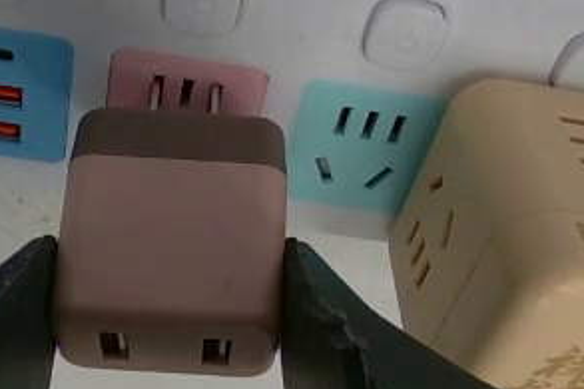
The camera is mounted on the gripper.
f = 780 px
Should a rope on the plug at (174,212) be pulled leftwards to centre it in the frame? No.
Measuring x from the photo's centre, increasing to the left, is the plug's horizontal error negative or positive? Positive.
